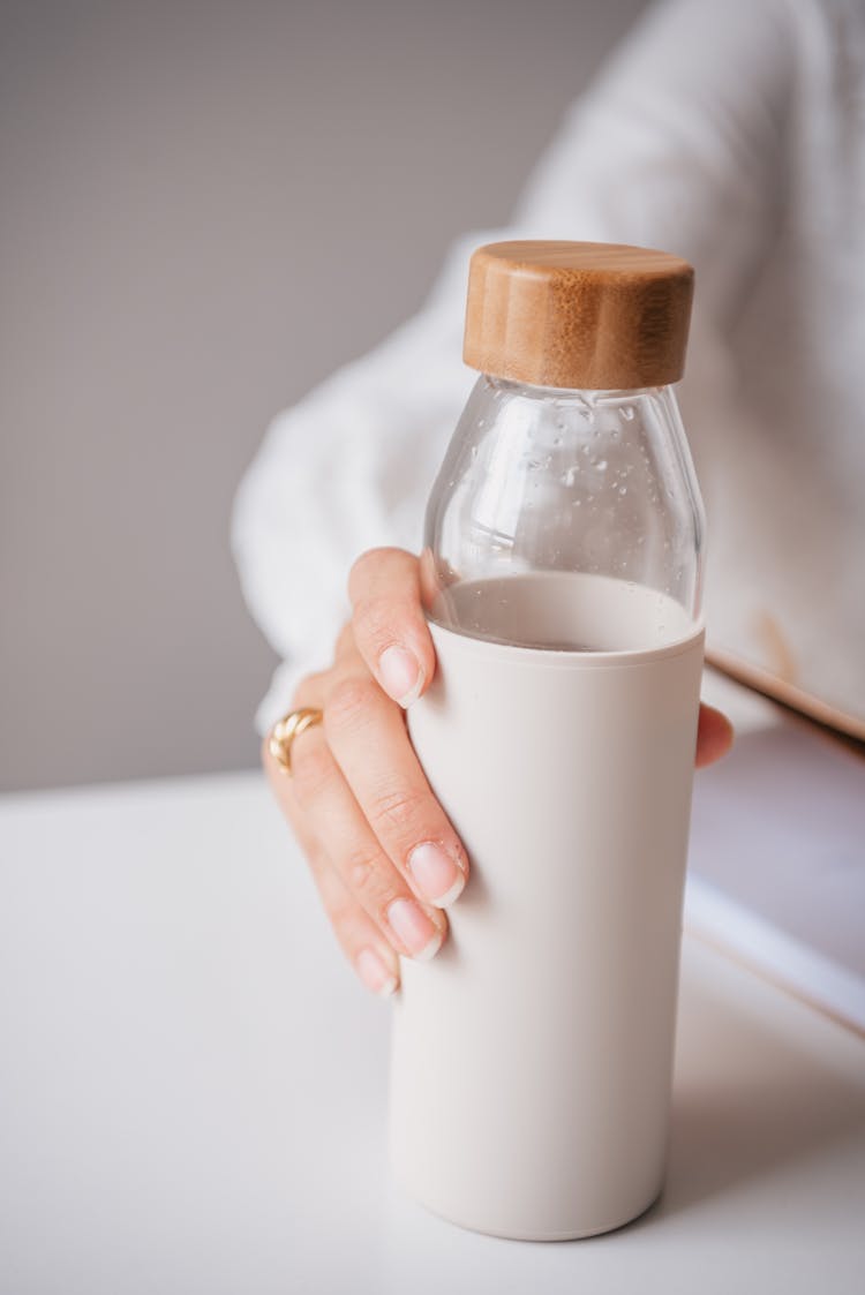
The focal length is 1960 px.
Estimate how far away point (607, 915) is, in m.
0.45
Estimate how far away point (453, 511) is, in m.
0.47
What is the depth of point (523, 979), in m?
0.46
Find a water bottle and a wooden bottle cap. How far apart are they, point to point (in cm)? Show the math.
Water bottle: pixel (553, 747), depth: about 44.0 cm
Wooden bottle cap: pixel (579, 314), depth: about 41.8 cm
Difference across the image: about 9.4 cm
Depth difference = 44.0 - 41.8 = 2.2 cm
Distance = sqrt(difference across the image^2 + depth difference^2) = sqrt(9.4^2 + 2.2^2) = 9.7 cm
